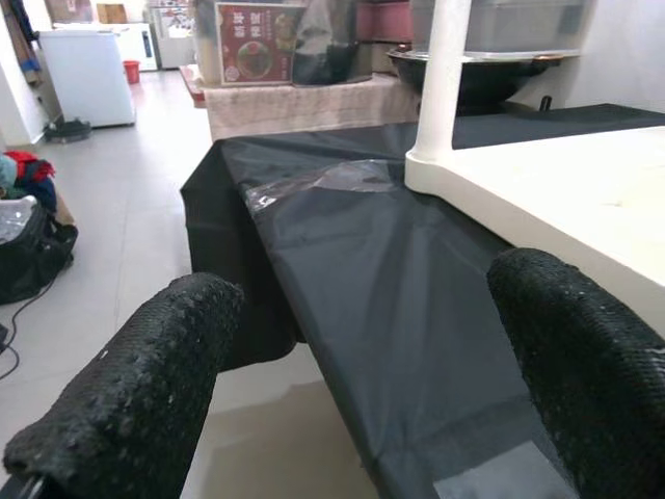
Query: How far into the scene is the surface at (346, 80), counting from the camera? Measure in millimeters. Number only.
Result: 1225
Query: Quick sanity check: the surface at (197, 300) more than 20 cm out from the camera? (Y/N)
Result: N
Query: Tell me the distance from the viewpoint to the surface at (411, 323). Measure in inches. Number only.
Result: 11
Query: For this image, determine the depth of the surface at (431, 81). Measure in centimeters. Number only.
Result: 43
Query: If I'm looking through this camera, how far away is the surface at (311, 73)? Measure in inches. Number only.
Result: 45
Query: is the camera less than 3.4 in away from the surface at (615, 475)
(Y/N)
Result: Y
